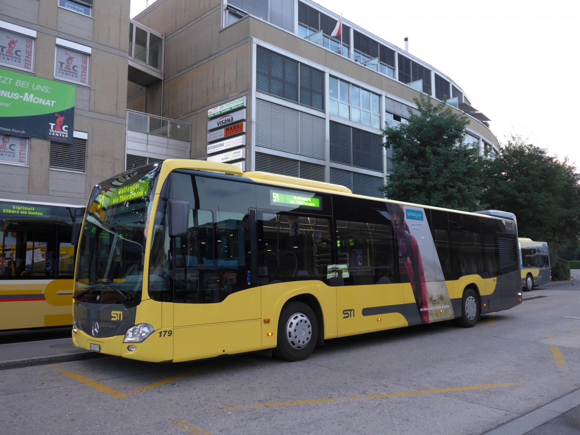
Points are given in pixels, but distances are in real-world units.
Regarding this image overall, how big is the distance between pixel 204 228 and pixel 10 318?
17.5 ft

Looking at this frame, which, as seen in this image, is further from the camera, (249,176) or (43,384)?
(249,176)

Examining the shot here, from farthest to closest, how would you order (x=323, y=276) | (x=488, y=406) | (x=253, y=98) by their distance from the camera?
(x=253, y=98) → (x=323, y=276) → (x=488, y=406)

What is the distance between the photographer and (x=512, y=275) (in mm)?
13914

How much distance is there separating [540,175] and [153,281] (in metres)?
30.4

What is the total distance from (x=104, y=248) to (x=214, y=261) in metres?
1.59

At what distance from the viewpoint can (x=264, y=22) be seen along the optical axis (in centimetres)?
2188

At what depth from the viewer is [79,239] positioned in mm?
7504

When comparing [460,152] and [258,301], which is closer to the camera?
[258,301]

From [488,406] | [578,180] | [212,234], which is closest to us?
[488,406]

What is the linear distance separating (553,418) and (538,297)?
1926cm

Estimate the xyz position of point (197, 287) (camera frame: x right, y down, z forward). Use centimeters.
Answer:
(-125, 95, 650)

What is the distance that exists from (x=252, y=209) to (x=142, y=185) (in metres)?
1.68

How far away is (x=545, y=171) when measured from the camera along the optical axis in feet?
102

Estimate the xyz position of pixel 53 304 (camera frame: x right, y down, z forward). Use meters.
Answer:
(-4.91, 1.80, 9.97)

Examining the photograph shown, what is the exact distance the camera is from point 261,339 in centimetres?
721

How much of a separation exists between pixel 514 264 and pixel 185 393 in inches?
448

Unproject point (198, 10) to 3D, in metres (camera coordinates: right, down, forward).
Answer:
(-4.63, -10.50, 24.44)

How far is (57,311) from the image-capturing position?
10.0m

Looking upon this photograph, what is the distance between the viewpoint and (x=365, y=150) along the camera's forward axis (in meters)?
26.8

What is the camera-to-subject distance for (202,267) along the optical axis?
657cm

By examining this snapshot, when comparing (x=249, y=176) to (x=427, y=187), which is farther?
(x=427, y=187)

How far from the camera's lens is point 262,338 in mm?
7230
